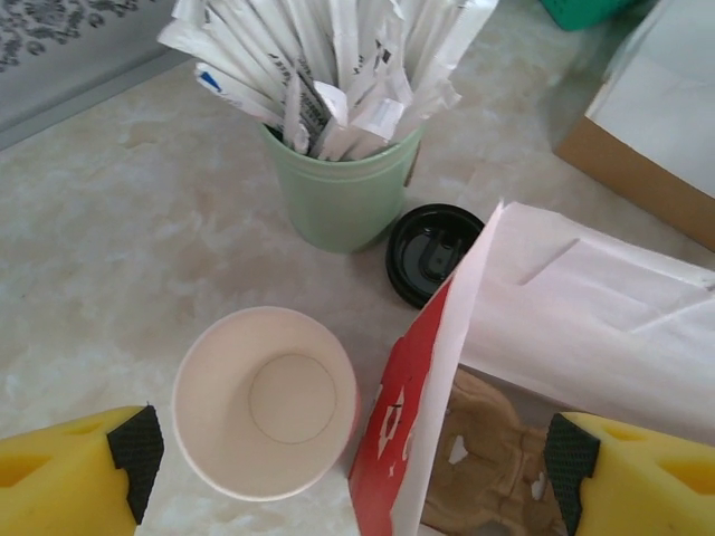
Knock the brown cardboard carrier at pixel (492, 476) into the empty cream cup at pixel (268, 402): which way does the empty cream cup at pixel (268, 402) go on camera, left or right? left
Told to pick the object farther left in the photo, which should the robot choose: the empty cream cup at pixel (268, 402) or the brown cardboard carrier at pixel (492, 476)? the empty cream cup
